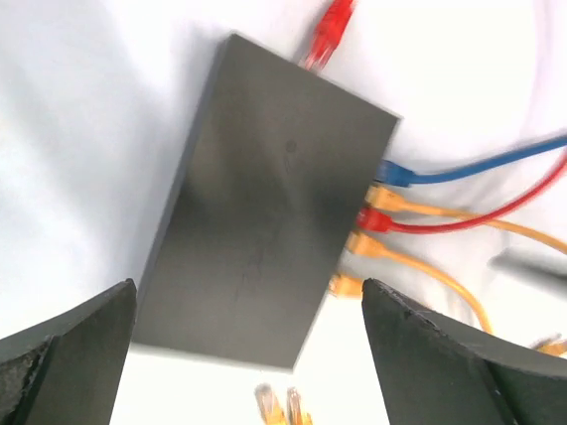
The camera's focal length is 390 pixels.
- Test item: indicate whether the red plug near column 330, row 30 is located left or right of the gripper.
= right
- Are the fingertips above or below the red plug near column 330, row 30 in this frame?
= below
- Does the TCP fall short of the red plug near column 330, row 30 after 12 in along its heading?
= no
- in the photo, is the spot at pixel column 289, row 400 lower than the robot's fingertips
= yes
